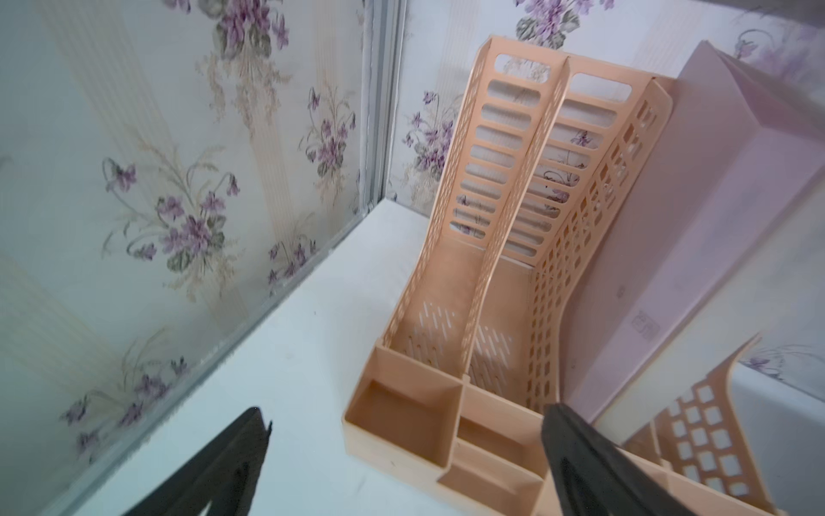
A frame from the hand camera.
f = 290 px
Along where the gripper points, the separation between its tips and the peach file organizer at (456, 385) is 0.11 metres.
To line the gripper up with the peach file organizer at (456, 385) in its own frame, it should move 0.04 metres right and 0.11 metres down.
